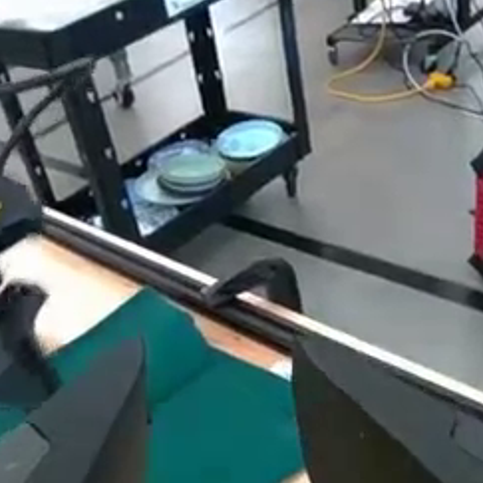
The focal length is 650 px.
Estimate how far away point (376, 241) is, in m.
1.934
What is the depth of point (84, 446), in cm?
6.7
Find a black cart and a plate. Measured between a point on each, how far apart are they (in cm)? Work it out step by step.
Black cart: pixel (175, 0), depth: about 161.8 cm
Plate: pixel (251, 138), depth: about 210.7 cm
Offset across the image: about 36.1 cm
Depth offset = 210.7 - 161.8 = 48.9 cm
Total distance = sqrt(offset across the image^2 + depth offset^2) = sqrt(36.1^2 + 48.9^2) = 60.8 cm
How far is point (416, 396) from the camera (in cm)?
8.2
